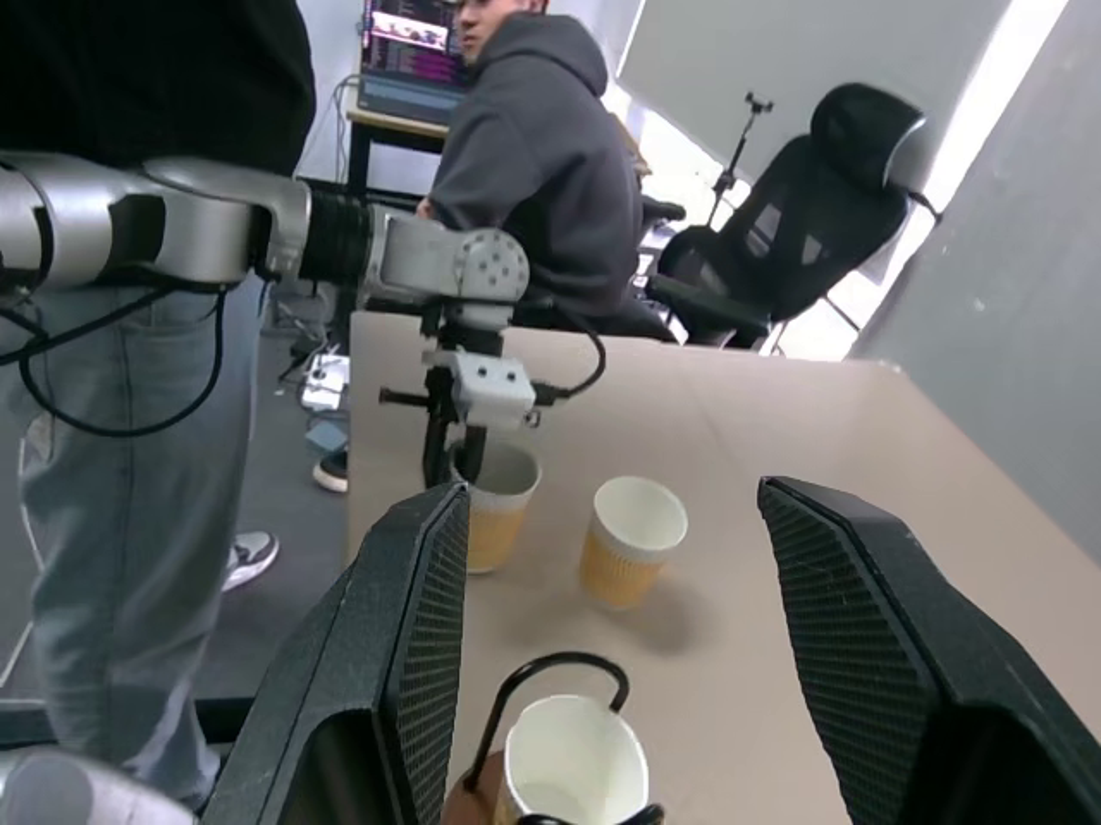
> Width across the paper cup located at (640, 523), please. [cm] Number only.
6
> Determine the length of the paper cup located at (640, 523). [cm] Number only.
10
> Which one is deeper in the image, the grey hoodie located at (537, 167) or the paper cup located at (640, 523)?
grey hoodie
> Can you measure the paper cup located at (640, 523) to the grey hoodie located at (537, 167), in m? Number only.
0.68
